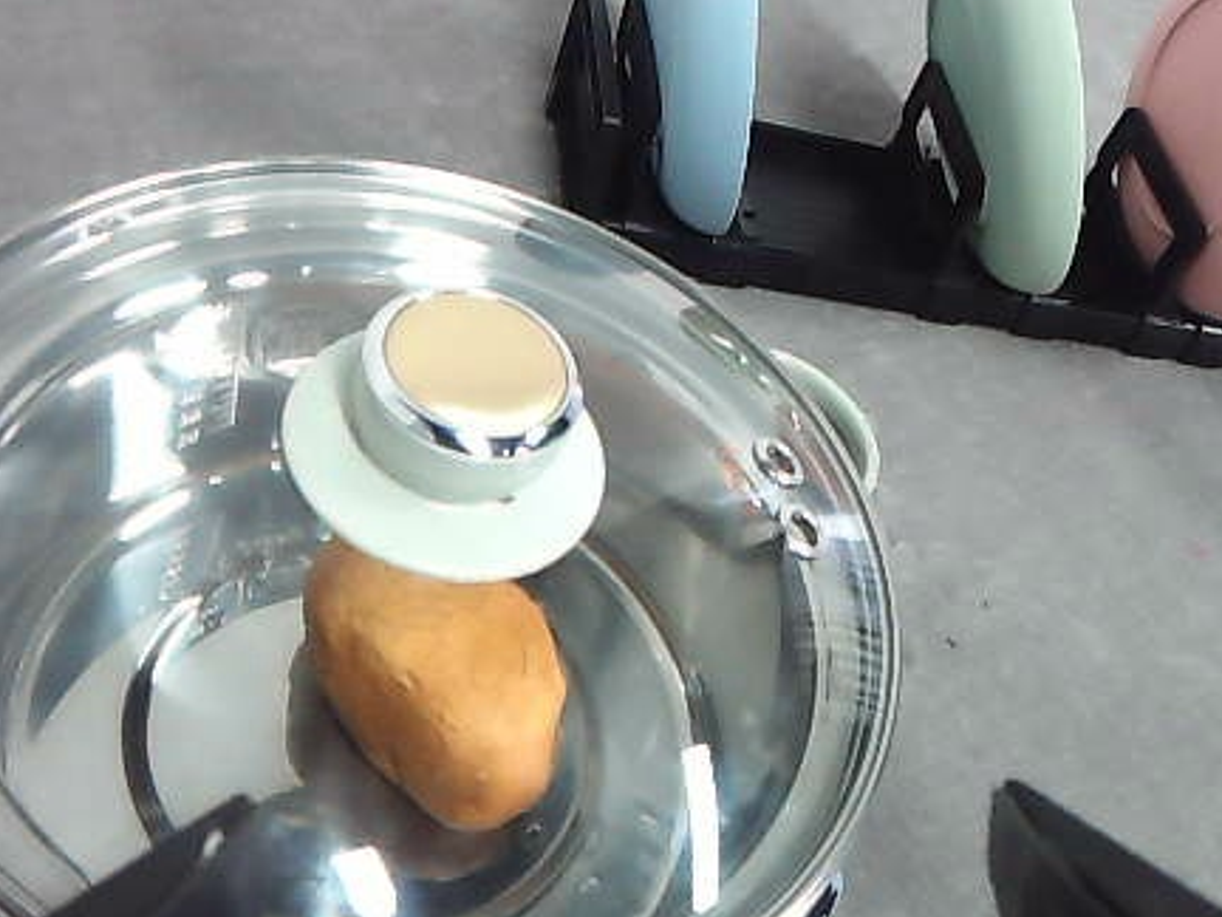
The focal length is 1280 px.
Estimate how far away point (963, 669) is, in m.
0.519
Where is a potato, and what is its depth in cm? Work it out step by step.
Position in the image: (445, 677)
Endpoints: (316, 667), (558, 723)
Size in pixels = sqrt((558 - 316)^2 + (723 - 667)^2) = 248 px
True size ≈ 6.8 cm
Depth = focal length * true size / size in pixels = 1280 * 6.8 / 248 = 35.1 cm
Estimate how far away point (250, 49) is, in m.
0.632
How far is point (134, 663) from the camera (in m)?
0.366
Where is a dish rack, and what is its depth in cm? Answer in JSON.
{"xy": [847, 219], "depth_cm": 67.6}
